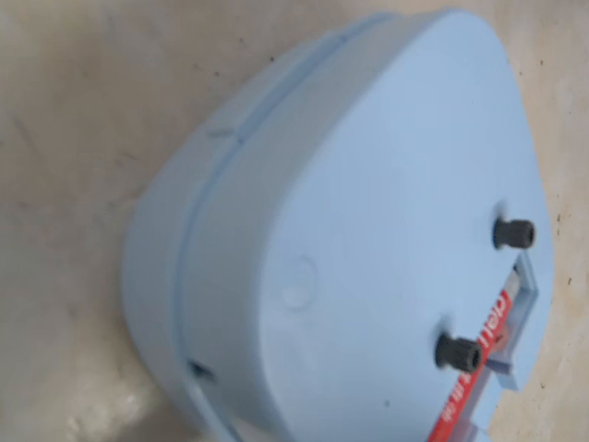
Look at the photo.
does the spot at [70, 342] sit further than 0.2 meters away from the lens
Answer:
No.
What's the length of the vector from the spot at [70, 342] to the spot at [24, 148]? No need to be exact.
Answer:
0.03 meters.
What's the range from the camera to the spot at [103, 140]? No need to be exact.
Answer:
0.09 meters.
How much distance lies between the spot at [164, 57] and the spot at [10, 329], point to point? No need to be exact.
Answer:
0.05 meters.
What's the camera's distance to the spot at [24, 148]? No need to be exact.
Answer:
0.08 meters.
Is the spot at [67, 47] less than 0.05 meters from the camera?
Answer:
No.
